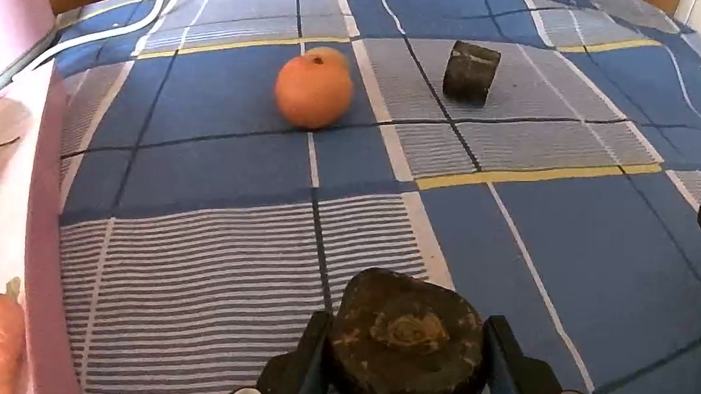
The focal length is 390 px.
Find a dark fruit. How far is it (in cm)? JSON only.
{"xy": [404, 339], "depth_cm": 9.7}
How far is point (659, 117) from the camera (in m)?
0.26
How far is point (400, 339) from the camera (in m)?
0.10
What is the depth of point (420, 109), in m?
0.21
